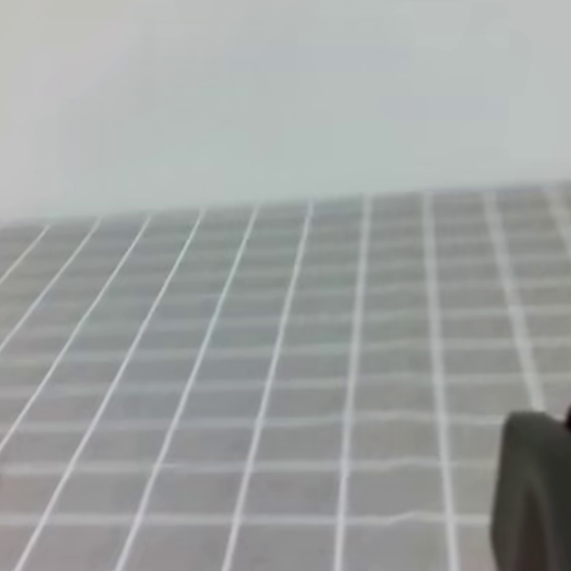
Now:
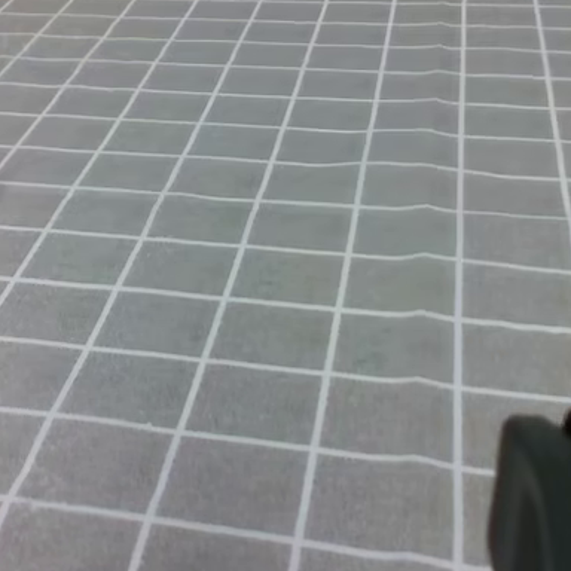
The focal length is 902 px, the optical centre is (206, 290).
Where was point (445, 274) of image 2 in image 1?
[439, 534]
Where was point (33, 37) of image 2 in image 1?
[29, 309]
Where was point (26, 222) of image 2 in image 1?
[24, 510]
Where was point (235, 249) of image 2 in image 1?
[229, 524]
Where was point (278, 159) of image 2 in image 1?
[266, 419]
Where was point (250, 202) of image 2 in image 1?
[242, 469]
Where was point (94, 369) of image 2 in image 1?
out of view
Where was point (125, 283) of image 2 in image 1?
out of view
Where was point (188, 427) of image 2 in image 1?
out of view
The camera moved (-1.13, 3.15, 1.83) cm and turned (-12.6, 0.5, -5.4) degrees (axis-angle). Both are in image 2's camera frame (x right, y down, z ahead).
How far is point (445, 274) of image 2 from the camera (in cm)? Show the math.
Match in image 1: (439, 534)
Lens distortion: small
Corrected for the turn = (439, 534) rotated by (12.6, -0.5, 5.4) degrees = (408, 349)
Parallax in y = 349 − 274 = 75 px
Pixels from centre = 349 − 290 = 59 px
Depth = (focal length × move down − pixels from centre × move ahead) / parallax = (902 × 3.15 − 59 × 1.83) / 75 = (2841.3 − 107.97) / 75 = 2733.33 / 75 = 36.4 cm
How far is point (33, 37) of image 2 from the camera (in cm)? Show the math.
Match in image 1: (29, 309)
Lens distortion: small
Corrected for the turn = (29, 309) rotated by (12.6, -0.5, 5.4) degrees = (25, 91)
Parallax in y = 91 − 37 = 54 px
Pixels from centre = 91 − 290 = -199 px
Depth = (focal length × move down − pixels from centre × move ahead) / parallax = (902 × 3.15 − (-199) × 1.83) / 54 = (2841.3 − (-364.17)) / 54 = 3205.47 / 54 = 59.4 cm
